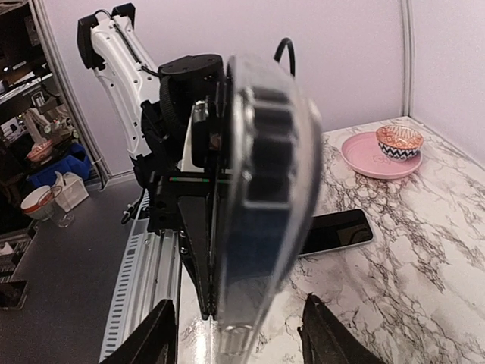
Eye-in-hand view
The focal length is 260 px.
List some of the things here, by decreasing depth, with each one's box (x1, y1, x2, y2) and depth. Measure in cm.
- blue plastic bin: [29, 143, 92, 187], 79.6 cm
- red and white bowl: [27, 140, 53, 162], 72.9 cm
- red and white bowl: [20, 186, 52, 221], 60.0 cm
- pink plate: [341, 132, 422, 180], 58.7 cm
- patterned bowl: [376, 125, 424, 161], 55.7 cm
- black smartphone: [299, 209, 374, 256], 40.5 cm

